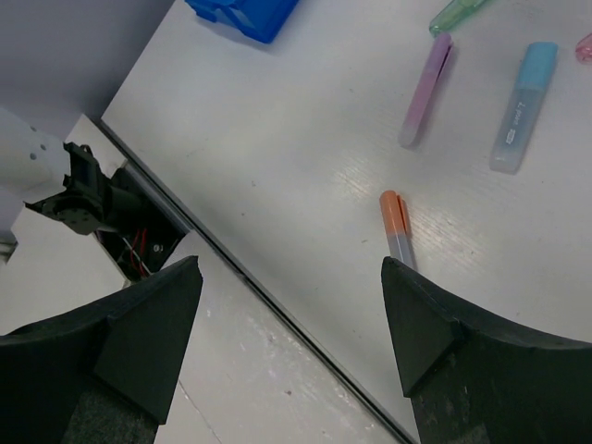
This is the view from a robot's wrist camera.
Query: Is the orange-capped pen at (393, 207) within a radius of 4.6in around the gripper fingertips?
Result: no
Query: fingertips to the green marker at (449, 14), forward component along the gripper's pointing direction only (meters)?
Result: 0.321m
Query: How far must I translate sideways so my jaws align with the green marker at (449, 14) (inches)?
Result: 6.0in to the right
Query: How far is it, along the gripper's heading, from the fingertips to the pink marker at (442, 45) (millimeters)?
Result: 280mm
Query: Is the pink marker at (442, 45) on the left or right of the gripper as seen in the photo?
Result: right
